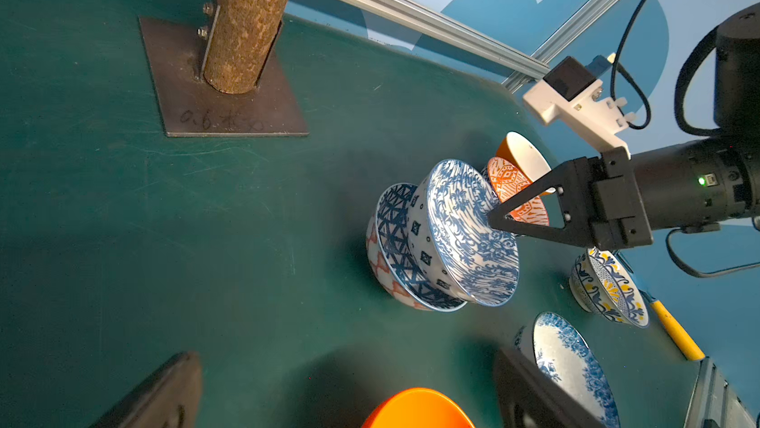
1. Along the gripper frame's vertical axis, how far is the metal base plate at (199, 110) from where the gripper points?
1.5 cm up
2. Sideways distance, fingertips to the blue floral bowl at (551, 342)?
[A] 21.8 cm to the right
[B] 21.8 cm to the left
A
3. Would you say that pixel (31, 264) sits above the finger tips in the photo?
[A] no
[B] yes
B
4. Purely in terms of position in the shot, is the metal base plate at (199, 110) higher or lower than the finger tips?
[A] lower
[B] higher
B
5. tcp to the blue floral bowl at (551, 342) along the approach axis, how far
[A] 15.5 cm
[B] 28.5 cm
A
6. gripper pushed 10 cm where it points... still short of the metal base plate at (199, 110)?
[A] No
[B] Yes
B
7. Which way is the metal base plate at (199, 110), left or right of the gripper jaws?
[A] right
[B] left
B
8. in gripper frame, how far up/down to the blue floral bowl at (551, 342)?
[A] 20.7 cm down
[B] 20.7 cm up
A
